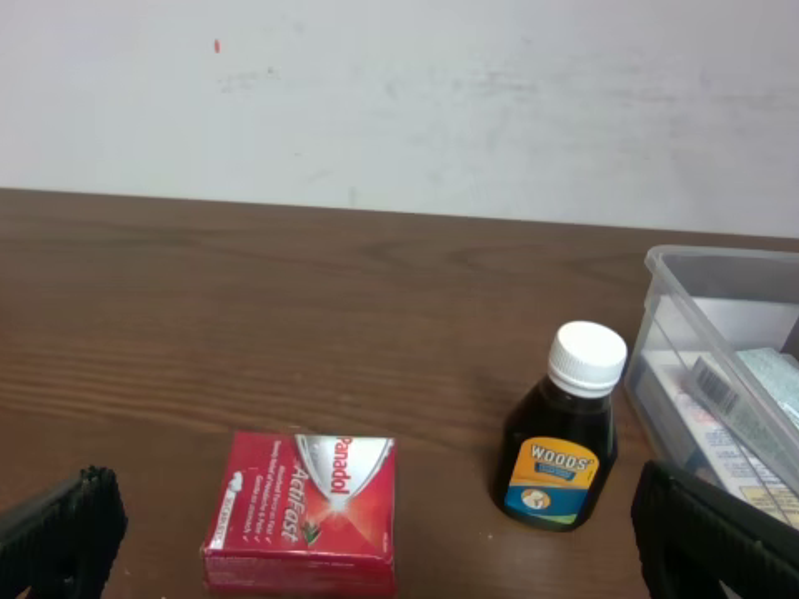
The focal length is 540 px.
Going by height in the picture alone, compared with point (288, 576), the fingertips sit higher.
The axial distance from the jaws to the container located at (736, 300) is 242 mm.
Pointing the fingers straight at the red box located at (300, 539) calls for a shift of 28 mm to the left and 127 mm down.
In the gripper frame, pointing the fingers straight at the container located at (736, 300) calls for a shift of 240 mm to the right and 80 mm down.
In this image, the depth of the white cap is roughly 229 mm.
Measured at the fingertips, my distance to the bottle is 176 mm.
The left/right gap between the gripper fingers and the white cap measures 95 mm to the right.
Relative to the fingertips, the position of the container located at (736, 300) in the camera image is higher.
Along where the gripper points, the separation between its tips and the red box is 96 mm.
